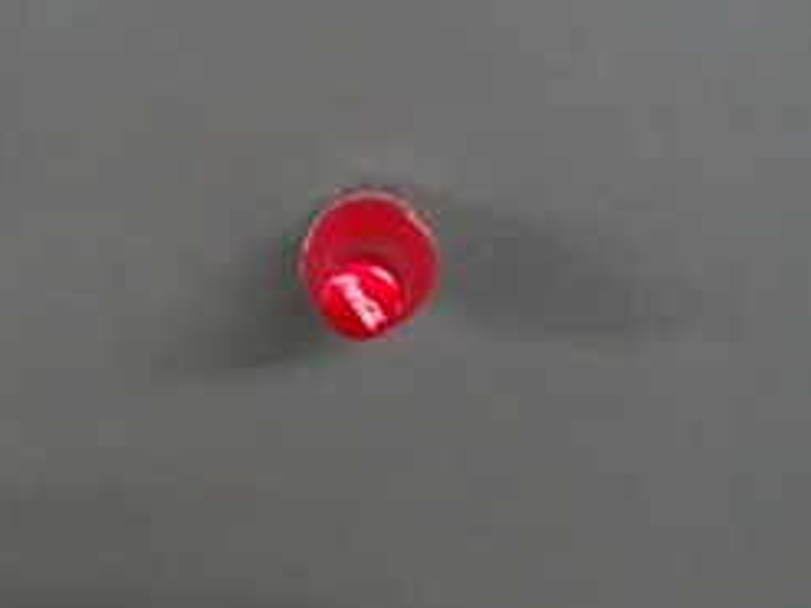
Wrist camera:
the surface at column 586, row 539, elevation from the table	0.0cm
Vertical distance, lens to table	60.4cm
